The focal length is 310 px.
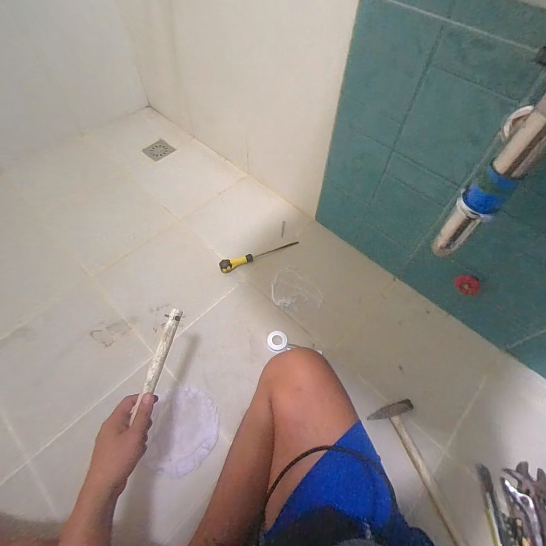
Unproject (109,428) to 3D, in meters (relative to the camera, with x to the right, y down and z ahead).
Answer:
(-0.249, 0.237, 0.469)

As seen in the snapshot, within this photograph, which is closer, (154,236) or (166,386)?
(166,386)

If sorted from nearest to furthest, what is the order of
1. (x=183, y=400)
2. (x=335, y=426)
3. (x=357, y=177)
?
1. (x=335, y=426)
2. (x=183, y=400)
3. (x=357, y=177)

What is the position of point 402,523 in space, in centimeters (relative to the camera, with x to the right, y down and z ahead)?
(20.5, 39.6, 48.5)

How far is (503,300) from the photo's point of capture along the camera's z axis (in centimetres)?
72.4

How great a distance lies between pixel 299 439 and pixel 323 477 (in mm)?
68

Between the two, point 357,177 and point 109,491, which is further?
point 357,177

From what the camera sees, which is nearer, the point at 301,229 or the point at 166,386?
the point at 166,386

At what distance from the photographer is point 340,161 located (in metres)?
0.771

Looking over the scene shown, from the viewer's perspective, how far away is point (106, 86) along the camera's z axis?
46.41 inches

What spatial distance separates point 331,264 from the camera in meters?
0.906

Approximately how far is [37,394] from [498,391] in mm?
1177

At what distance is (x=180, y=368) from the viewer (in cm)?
73.9

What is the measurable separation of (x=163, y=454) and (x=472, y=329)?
81.1 cm

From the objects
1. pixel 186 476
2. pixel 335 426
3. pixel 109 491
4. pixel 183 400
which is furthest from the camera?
pixel 183 400

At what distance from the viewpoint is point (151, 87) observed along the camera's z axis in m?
1.271

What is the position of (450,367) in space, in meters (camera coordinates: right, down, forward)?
(0.439, 0.233, 0.759)

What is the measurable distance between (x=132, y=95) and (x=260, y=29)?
67.0 cm

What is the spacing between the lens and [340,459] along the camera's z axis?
509 mm

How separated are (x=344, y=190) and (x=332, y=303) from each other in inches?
12.19

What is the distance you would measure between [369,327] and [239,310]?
0.349 m

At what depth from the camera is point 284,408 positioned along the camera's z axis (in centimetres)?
54.7

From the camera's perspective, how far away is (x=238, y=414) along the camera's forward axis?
0.695m
